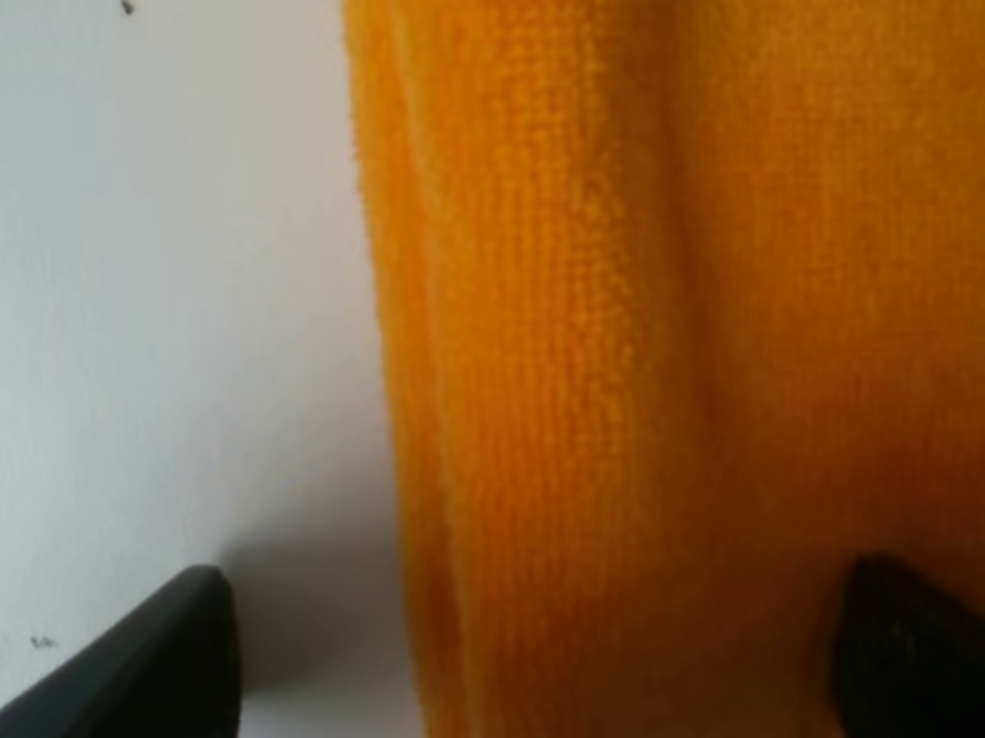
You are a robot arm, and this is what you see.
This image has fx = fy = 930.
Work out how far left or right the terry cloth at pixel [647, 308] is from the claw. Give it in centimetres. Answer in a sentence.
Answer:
The left/right gap between the gripper fingers and the terry cloth at pixel [647, 308] measures 1.2 cm right.
